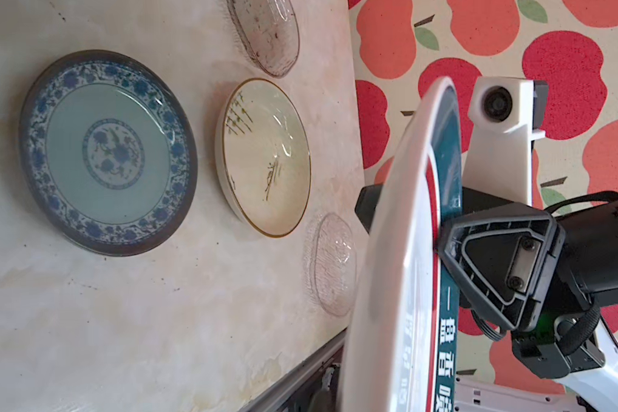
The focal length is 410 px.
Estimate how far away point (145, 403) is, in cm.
33.4
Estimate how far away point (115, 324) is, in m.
0.319
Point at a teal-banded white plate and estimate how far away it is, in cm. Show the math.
Location: (107, 137)
Opposite edges: (30, 187), (185, 118)
Span in the image = √((185 - 30)² + (187 - 118)²) = 170 px
True span ≈ 14.1 cm
Depth = focal length · true span / span in the image = 410 · 14.1 / 170 = 34.0 cm
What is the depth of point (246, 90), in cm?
47.0
